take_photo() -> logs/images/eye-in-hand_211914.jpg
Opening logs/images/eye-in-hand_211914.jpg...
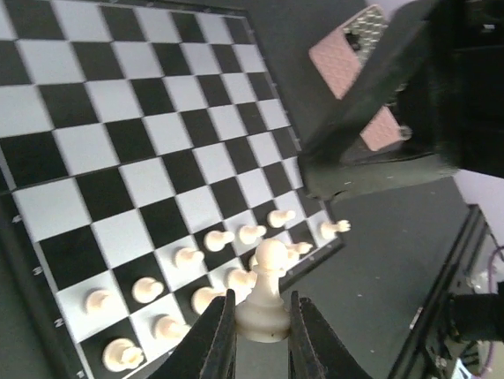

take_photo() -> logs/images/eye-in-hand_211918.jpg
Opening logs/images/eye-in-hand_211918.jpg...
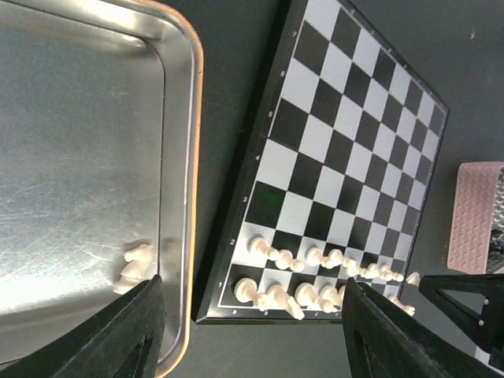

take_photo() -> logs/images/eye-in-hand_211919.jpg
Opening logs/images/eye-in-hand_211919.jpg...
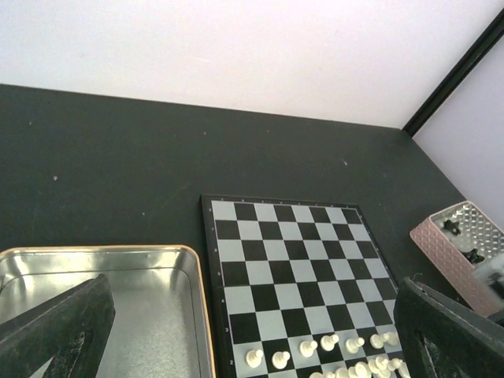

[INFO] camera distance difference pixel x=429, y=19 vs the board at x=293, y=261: 230 millimetres
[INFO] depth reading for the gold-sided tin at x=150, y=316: 321 millimetres
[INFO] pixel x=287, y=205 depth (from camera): 480 millimetres
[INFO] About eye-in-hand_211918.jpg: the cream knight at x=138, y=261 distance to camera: 190 millimetres
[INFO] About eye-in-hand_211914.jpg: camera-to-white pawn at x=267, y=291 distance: 85 millimetres
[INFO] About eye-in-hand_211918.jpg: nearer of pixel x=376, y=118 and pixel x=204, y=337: pixel x=204, y=337
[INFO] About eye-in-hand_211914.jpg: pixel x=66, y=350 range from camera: 194 millimetres
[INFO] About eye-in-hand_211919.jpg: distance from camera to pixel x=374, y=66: 698 millimetres
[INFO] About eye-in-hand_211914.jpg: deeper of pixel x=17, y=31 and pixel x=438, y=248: pixel x=438, y=248
